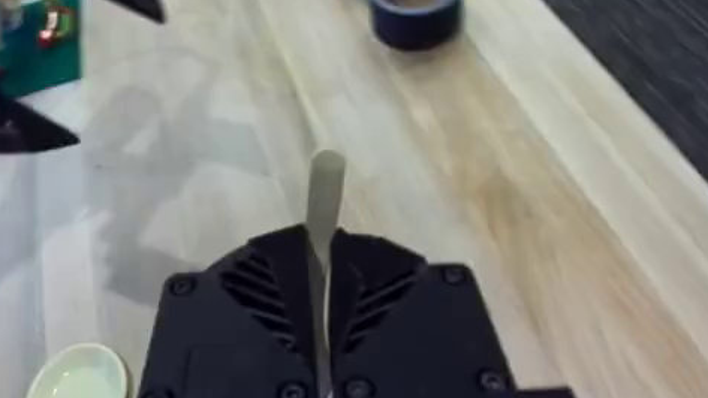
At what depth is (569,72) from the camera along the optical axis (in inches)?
20.45

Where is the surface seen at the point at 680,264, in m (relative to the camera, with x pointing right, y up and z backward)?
(0.238, -0.047, -0.420)

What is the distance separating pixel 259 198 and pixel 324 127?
0.093 metres

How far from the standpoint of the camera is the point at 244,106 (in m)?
0.543

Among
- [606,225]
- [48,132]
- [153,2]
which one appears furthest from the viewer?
[606,225]

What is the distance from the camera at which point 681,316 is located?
0.401 metres

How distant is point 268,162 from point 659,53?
1458 millimetres

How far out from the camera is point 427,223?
1.498ft

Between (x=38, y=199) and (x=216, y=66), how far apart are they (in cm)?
22.4

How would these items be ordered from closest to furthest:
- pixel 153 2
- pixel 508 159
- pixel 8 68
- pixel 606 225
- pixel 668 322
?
pixel 153 2 → pixel 668 322 → pixel 606 225 → pixel 508 159 → pixel 8 68

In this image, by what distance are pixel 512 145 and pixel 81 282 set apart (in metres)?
0.393

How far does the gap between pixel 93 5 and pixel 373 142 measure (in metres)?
0.419

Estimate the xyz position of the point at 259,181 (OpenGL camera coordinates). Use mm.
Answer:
(-87, 16, -496)

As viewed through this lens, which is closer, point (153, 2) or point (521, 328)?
point (153, 2)

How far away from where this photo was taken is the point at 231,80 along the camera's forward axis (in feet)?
1.847

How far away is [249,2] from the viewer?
620 mm

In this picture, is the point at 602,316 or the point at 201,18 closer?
the point at 602,316

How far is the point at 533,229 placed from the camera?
44.5cm

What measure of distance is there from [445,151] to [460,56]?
11.5 cm

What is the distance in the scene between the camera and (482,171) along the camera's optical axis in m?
0.477

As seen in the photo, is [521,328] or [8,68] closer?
[521,328]

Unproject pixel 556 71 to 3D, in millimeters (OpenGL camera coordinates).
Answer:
(188, 120, -522)

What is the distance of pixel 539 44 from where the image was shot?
54.0cm
